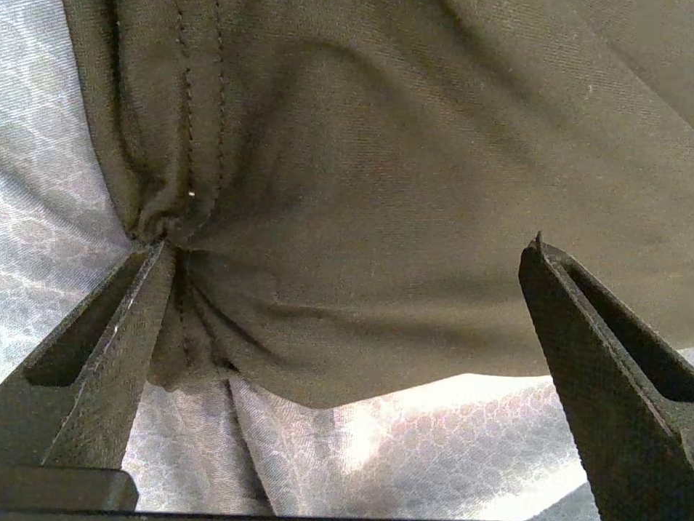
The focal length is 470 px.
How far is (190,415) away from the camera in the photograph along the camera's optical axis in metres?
0.13

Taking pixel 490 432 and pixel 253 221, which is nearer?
pixel 253 221

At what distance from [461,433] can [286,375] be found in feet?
0.23

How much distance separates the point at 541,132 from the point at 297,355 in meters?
0.09

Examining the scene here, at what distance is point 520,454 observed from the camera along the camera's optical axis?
170 mm

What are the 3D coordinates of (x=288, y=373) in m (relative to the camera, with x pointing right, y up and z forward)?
(-0.016, -0.031, 0.130)

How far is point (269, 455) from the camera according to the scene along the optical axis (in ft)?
0.43

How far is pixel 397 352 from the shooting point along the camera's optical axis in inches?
5.48

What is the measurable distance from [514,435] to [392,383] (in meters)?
0.06

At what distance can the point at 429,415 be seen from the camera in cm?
15.6

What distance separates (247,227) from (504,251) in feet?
0.26

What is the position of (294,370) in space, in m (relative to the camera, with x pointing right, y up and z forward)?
(-0.015, -0.030, 0.130)

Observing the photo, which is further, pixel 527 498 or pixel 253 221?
pixel 527 498

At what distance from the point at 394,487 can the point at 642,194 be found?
0.402 ft

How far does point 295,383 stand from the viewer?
0.13 metres

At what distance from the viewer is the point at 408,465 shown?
0.15 meters

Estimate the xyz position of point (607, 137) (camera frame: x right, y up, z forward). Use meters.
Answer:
(0.075, 0.036, 0.142)

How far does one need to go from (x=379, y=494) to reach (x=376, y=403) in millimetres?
32

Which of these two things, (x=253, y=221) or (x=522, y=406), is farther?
(x=522, y=406)

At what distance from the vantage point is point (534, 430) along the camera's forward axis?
0.17 meters

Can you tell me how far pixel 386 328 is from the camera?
0.448ft
